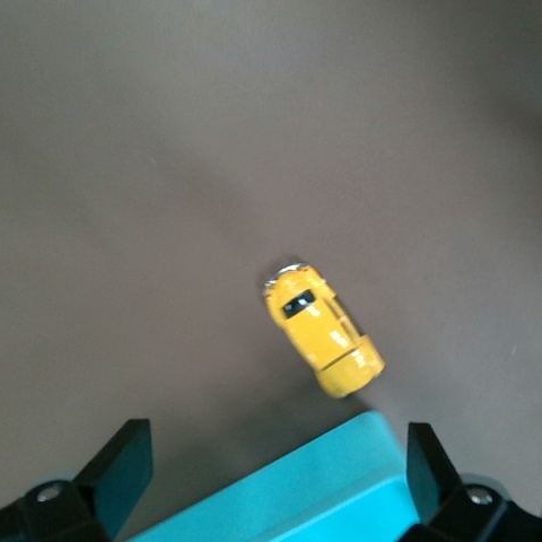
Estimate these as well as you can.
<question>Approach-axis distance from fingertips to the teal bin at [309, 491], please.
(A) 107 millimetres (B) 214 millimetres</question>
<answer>A</answer>
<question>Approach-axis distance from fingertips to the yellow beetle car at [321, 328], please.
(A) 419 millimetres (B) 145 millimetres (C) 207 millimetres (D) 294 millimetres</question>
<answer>B</answer>
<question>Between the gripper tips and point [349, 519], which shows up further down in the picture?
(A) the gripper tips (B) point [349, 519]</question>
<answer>B</answer>
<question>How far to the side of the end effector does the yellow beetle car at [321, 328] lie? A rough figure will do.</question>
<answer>19 millimetres right</answer>
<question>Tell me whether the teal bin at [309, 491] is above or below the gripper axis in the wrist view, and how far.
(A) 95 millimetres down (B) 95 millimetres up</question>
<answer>A</answer>
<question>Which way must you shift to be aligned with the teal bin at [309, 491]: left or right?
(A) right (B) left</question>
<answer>A</answer>
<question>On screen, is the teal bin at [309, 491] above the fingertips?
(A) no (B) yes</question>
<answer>A</answer>
